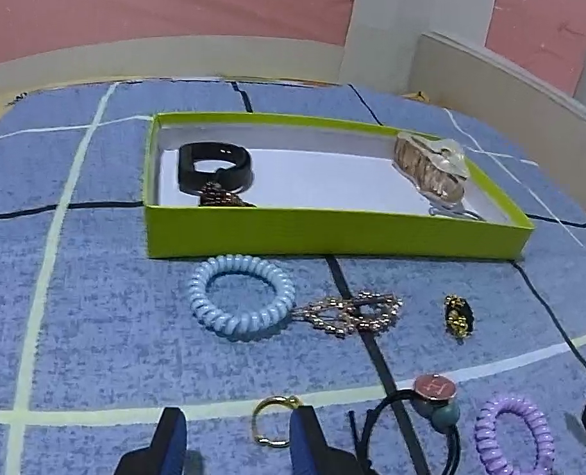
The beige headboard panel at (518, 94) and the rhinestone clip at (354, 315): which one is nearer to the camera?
rhinestone clip
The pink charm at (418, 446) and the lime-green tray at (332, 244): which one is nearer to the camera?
pink charm
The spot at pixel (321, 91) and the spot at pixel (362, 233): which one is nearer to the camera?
spot at pixel (362, 233)
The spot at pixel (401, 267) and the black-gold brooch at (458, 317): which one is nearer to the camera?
black-gold brooch at (458, 317)
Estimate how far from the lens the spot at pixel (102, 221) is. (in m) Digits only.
0.225
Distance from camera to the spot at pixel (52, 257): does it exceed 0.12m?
Yes.
